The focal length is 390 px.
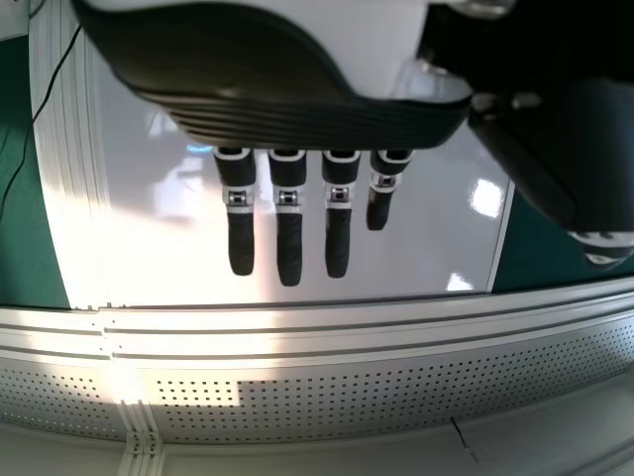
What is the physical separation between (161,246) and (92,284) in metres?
0.138

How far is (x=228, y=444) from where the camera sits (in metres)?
0.681

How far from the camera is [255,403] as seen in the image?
0.641 meters

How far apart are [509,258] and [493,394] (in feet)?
1.070

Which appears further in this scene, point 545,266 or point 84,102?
point 545,266

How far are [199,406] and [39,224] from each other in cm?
41.2

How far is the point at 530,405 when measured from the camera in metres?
0.772

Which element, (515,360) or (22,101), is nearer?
(22,101)

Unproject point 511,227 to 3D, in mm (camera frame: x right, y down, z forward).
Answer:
(298, 1, 584)

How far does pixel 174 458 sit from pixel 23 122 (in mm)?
649

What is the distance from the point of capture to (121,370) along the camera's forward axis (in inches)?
22.71

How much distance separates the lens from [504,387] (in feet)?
2.367

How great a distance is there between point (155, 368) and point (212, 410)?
0.138 meters

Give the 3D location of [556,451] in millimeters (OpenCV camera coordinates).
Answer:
(484, 474, 642)

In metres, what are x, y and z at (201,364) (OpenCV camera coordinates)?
(-0.201, 0.221, 0.581)

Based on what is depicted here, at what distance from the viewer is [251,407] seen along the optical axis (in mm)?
644

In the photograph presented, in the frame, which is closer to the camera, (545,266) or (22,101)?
(22,101)

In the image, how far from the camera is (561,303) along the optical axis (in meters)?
0.661

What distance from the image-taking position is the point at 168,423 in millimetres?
641

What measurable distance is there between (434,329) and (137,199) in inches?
19.81

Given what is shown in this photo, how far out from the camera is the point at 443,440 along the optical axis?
0.700 meters
